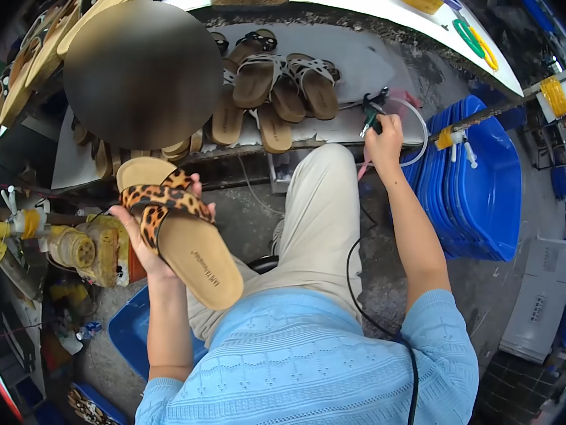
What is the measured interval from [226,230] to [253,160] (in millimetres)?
327

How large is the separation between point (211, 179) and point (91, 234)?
20.79 inches

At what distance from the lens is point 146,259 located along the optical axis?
233 millimetres

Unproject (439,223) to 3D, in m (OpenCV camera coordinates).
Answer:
(0.543, 0.035, 0.618)

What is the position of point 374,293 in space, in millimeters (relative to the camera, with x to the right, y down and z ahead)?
(476, 423, 1014)

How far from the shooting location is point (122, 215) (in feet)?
0.680

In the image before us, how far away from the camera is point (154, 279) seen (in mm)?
249

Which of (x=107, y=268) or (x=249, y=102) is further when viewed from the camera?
(x=107, y=268)

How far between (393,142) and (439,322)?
312 mm

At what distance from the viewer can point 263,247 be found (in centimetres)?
97.3

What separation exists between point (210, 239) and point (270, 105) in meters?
0.371

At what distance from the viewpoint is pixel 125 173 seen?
9.16 inches

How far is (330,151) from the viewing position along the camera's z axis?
493 mm

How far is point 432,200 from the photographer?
0.614 meters

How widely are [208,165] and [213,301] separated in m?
0.668

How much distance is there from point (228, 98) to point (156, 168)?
0.300 meters

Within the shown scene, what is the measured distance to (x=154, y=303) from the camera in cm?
26.1

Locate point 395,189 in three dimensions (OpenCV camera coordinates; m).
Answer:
(0.208, -0.043, 0.366)

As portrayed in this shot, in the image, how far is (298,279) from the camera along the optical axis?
0.434m
